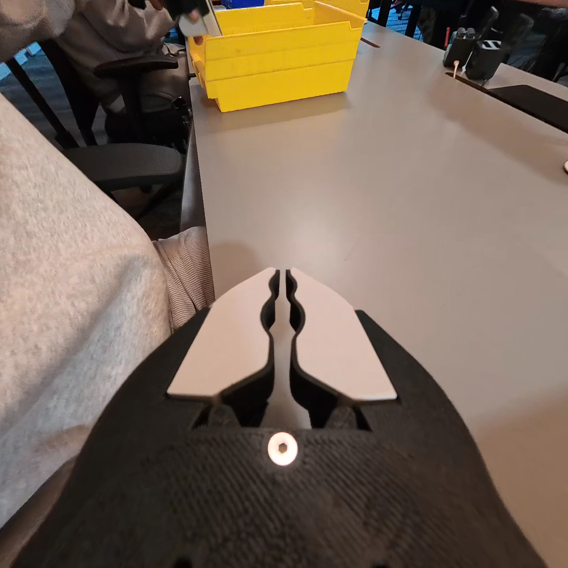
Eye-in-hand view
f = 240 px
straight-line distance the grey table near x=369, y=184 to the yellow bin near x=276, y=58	0.30 metres.
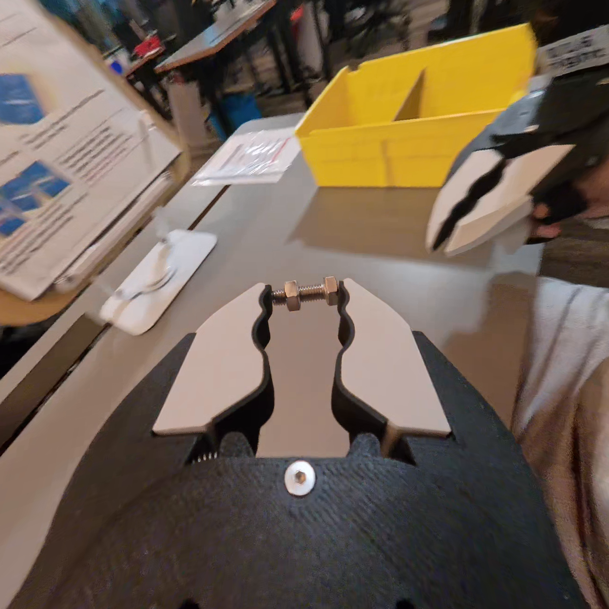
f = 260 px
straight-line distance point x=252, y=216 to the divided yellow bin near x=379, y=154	0.25 metres.
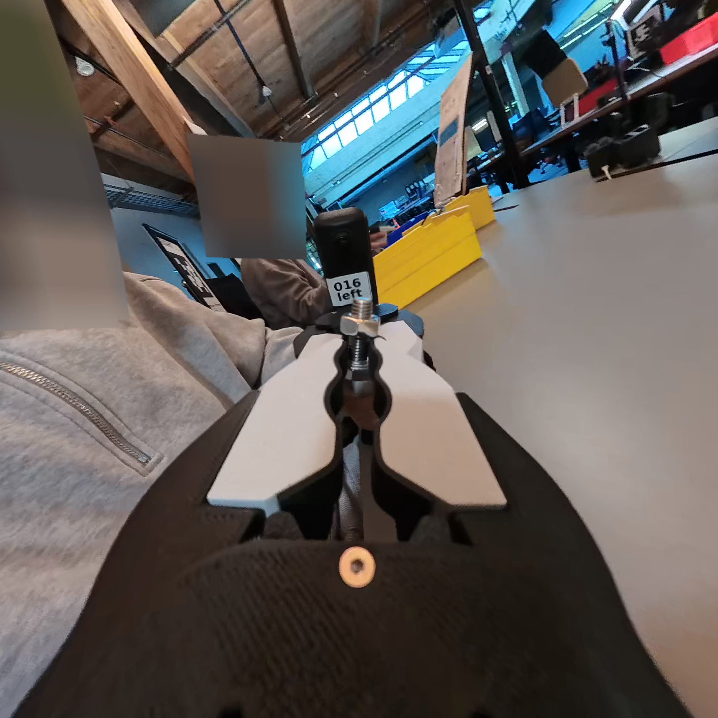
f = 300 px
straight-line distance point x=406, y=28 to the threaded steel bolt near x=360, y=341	7.24 metres.
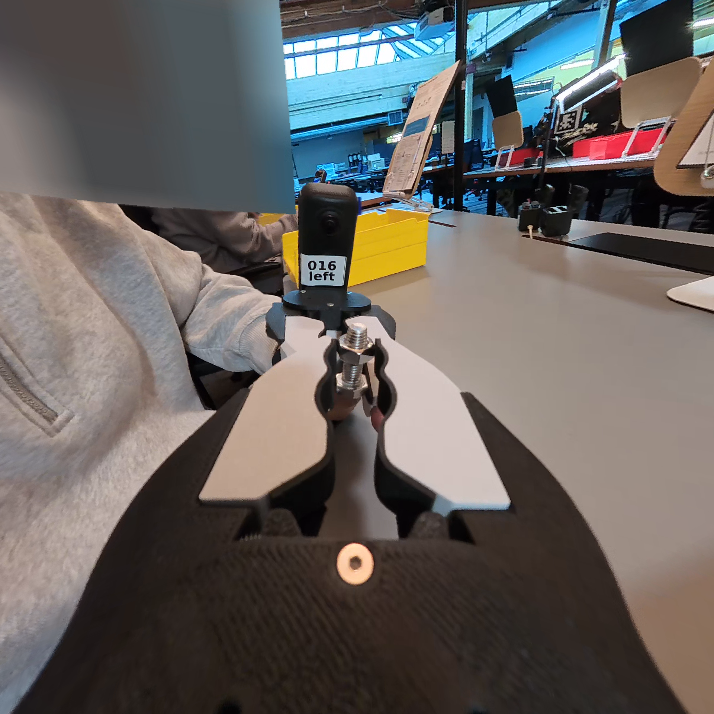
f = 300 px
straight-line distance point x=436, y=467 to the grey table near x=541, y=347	0.33 metres.
